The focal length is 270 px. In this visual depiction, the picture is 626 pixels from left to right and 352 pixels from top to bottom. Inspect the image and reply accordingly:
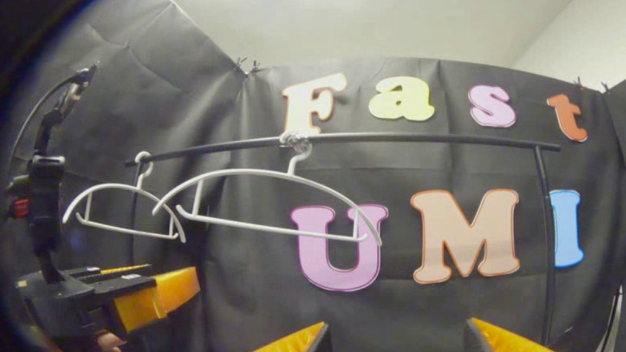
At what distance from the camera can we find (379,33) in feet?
5.485

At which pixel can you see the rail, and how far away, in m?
(360, 136), 0.444 m

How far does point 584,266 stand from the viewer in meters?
0.464

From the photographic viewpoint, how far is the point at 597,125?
65.0cm

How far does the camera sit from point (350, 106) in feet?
3.132

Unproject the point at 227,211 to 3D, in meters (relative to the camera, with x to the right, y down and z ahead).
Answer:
(-0.319, 0.131, 0.910)

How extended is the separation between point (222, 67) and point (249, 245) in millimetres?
849

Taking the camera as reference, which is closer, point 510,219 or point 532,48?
point 510,219

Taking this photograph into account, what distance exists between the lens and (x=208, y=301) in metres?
0.768

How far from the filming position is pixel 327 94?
39.32 inches

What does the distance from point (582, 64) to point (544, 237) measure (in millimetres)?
1527

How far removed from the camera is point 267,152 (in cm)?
96.4

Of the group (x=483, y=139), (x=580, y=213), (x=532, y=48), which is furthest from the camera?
(x=532, y=48)

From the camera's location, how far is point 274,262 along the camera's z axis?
783 millimetres

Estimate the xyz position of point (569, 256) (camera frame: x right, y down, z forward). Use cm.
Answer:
(82.3, 27.4, 50.2)

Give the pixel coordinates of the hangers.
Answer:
[120, 210]

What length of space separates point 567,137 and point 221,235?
139.6 centimetres

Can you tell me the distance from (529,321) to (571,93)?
123.7 centimetres

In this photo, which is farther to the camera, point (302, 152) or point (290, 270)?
point (290, 270)
